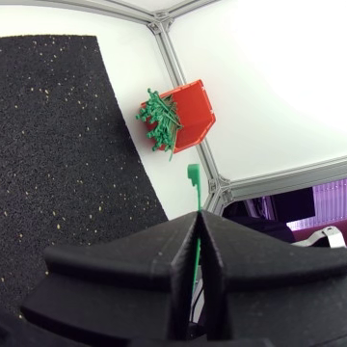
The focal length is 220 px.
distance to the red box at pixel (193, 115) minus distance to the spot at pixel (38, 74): 390 millimetres
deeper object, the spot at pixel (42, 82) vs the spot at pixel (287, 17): the spot at pixel (287, 17)
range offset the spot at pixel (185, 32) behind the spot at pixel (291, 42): 119 millimetres
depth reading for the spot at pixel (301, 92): 616 millimetres
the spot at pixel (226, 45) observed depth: 644 millimetres
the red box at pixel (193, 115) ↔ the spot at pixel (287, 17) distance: 483 millimetres
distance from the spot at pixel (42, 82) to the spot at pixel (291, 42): 721 millimetres
